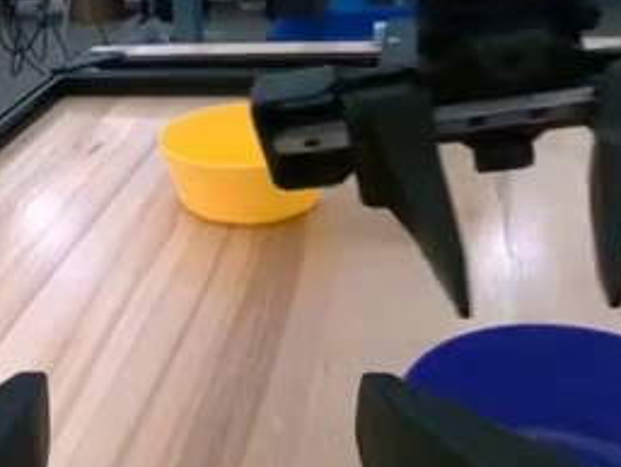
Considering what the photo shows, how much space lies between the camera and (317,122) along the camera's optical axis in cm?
31.1

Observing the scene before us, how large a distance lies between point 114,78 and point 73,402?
484mm

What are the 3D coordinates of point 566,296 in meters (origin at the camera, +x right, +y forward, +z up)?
(0.127, 0.437, -0.033)

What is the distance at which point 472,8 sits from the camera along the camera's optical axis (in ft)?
0.975

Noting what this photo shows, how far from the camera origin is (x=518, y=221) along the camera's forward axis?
1.684ft

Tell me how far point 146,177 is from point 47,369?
9.23 inches

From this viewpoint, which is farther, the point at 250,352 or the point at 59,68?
the point at 59,68

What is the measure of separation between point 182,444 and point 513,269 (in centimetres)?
22.1

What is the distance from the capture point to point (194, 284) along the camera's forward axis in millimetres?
436

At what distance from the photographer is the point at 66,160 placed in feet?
1.980

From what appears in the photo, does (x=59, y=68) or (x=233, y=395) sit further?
(x=59, y=68)

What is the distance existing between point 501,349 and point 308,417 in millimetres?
83

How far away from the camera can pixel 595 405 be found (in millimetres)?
323

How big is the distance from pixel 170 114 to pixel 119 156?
0.097 metres

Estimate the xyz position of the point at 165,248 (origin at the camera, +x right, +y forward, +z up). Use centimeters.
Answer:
(-8.9, 47.4, -0.9)

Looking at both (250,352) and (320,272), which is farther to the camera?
(320,272)

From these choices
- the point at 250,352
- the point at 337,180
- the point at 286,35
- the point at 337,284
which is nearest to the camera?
the point at 337,180

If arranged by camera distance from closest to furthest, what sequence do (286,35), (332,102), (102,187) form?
(332,102)
(102,187)
(286,35)

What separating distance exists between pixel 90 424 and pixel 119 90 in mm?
495

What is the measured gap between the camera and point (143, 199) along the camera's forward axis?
0.536 m

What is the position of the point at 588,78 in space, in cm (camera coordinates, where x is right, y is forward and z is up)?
(9.4, 30.4, 5.3)

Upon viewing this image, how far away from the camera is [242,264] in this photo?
1.500 ft

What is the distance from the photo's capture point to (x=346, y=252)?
1.546 ft
